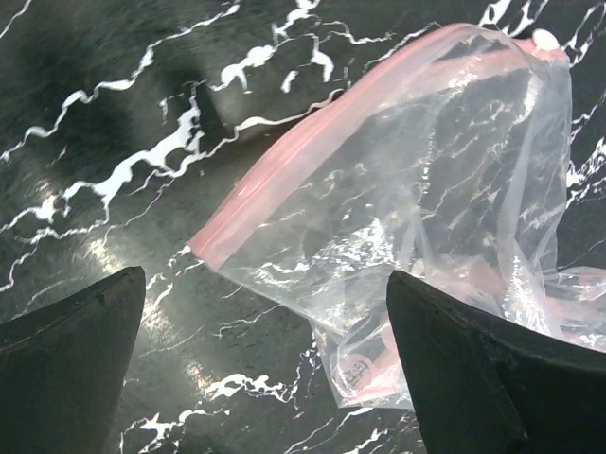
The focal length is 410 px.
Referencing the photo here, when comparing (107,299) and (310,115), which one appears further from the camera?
(310,115)

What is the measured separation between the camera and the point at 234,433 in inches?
10.95

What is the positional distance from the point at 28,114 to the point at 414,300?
171 millimetres

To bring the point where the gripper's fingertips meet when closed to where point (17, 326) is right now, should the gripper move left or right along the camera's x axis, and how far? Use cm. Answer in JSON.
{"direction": "left", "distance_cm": 4.9}

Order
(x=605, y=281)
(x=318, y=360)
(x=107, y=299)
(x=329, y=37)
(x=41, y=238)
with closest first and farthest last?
(x=107, y=299) < (x=41, y=238) < (x=329, y=37) < (x=318, y=360) < (x=605, y=281)

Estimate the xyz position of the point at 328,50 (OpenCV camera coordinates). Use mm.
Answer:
(12, -89, 209)

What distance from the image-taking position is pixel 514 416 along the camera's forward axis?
0.250 feet

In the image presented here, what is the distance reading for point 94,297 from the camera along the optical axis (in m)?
0.11

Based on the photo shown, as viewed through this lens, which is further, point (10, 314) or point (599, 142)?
point (599, 142)

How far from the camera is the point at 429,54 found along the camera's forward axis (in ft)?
0.71

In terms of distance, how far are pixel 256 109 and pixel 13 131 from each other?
0.359 ft

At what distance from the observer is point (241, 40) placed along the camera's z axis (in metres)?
0.19

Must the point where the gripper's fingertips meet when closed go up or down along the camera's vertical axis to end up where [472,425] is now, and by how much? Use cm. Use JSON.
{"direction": "down", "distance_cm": 2.4}

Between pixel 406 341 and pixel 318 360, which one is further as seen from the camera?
pixel 318 360

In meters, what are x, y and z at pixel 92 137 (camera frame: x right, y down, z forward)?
(-0.096, -0.041, 0.179)

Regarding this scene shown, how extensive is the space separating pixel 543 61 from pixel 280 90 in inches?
6.61

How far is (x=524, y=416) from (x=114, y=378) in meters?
0.10

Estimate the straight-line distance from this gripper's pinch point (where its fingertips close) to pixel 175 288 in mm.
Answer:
94

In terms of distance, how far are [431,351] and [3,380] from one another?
99mm

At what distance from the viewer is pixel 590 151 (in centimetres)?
31.6

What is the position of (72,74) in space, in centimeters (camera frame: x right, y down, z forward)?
(-9.9, -6.5, 16.7)

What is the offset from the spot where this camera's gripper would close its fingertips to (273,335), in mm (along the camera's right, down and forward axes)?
(-5, 50, 112)

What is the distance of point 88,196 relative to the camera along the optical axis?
0.19m

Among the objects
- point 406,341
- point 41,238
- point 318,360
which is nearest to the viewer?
point 406,341

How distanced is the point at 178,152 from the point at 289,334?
0.448ft

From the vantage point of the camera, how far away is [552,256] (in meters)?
0.34

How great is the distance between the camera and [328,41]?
207mm
